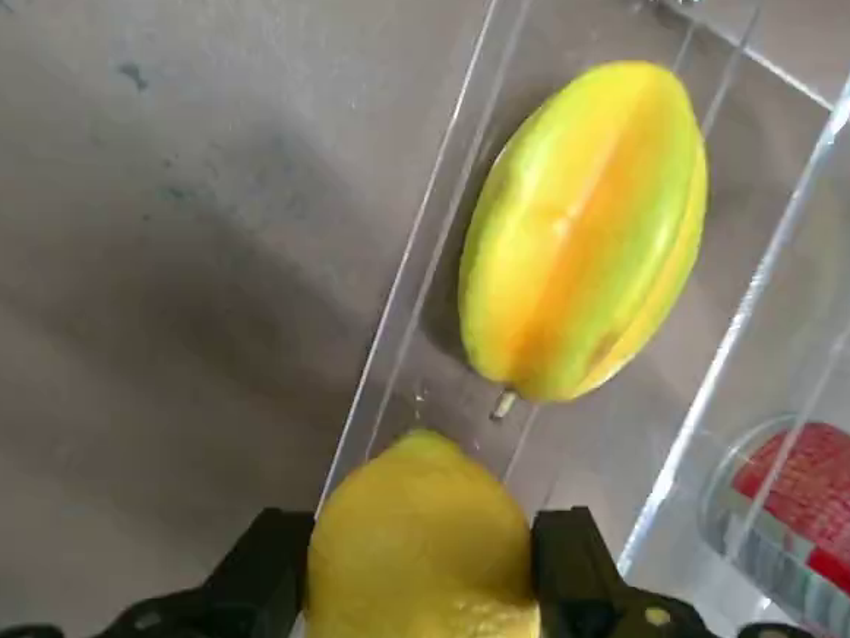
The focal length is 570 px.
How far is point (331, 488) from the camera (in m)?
0.214
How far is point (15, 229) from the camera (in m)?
0.156
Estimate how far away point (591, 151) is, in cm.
15.0
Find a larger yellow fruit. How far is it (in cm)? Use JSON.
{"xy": [584, 233], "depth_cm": 15.2}
